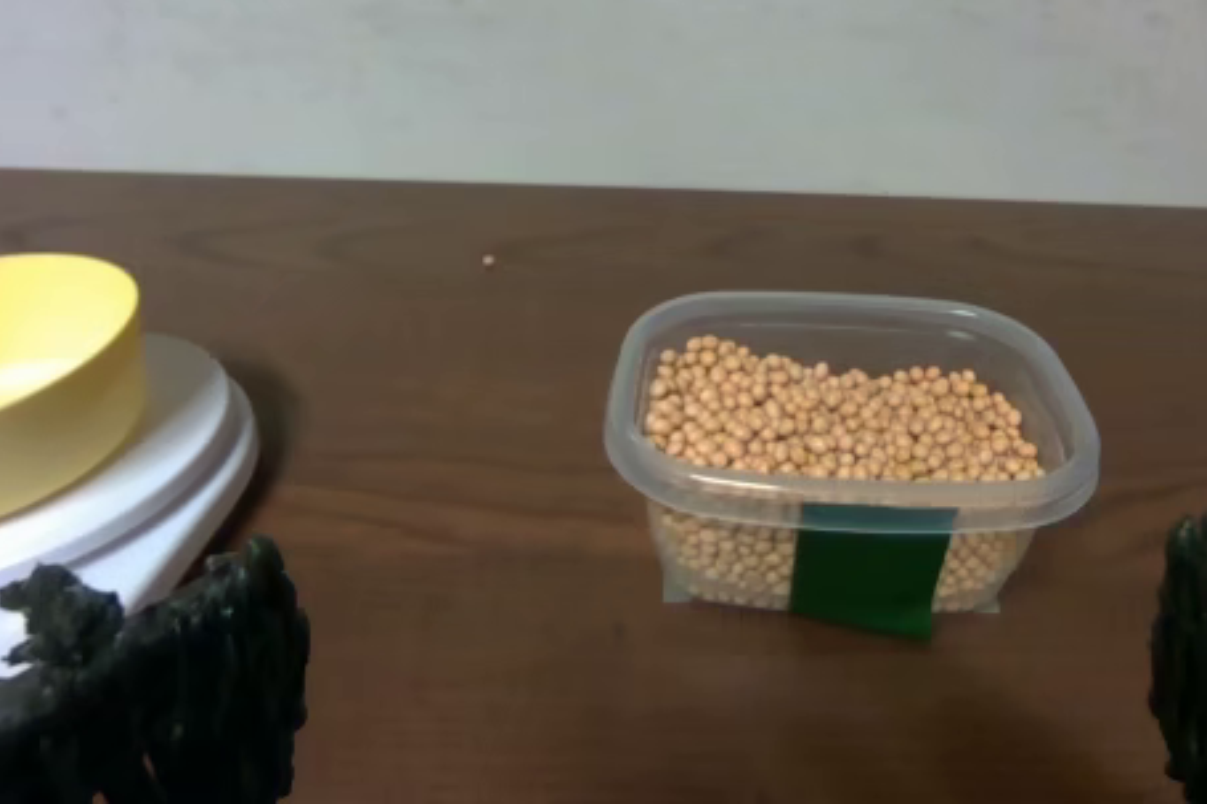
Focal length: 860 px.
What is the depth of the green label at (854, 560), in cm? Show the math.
True span ≈ 4.6 cm
Opposite edges: (797, 551), (938, 574)
Span in the image = √((938 − 797)² + (574 − 551)²) = 143 px
Distance from the camera = focal length × true span ÷ span in the image = 860 × 4.6 ÷ 143 = 27.7 cm
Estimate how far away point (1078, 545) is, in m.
0.329
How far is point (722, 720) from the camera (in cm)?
26.5
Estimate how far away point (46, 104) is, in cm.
58.9
